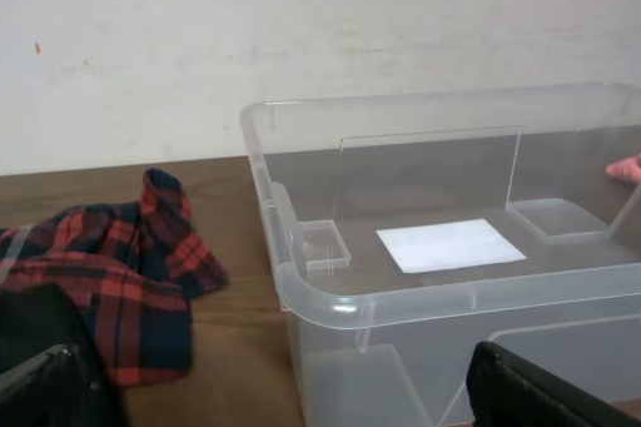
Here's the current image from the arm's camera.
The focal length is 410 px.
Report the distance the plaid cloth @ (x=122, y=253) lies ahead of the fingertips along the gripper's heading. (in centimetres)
21.8 centimetres.
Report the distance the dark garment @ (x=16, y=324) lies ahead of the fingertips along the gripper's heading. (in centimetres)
12.6 centimetres.
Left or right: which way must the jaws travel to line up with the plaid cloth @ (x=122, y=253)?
Left.
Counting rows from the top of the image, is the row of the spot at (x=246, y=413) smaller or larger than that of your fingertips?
Larger.
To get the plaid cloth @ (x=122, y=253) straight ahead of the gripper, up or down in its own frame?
Down.
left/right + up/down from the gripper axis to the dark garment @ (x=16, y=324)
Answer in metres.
0.155 metres to the left and 0.096 metres down.
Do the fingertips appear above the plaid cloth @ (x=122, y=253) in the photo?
No.
